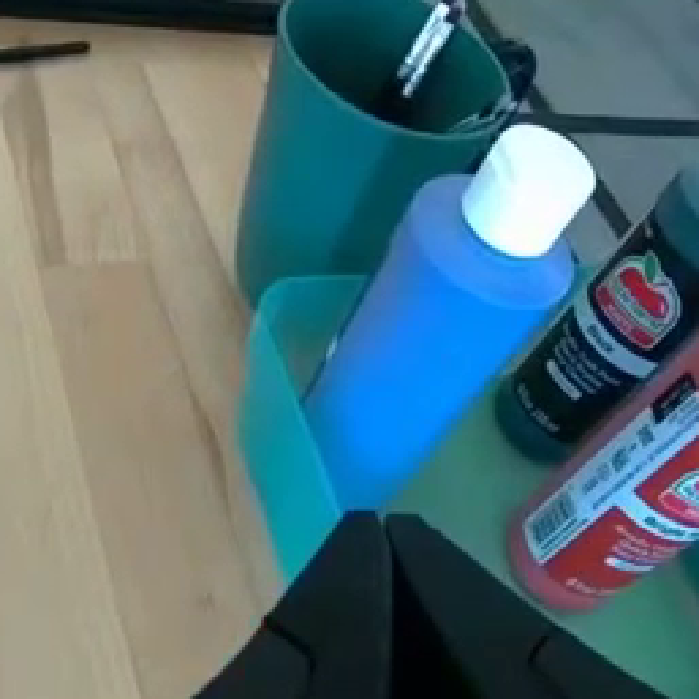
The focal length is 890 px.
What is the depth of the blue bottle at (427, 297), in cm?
24.9
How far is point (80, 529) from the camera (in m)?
0.304
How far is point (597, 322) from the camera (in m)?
0.330
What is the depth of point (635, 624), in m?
0.355
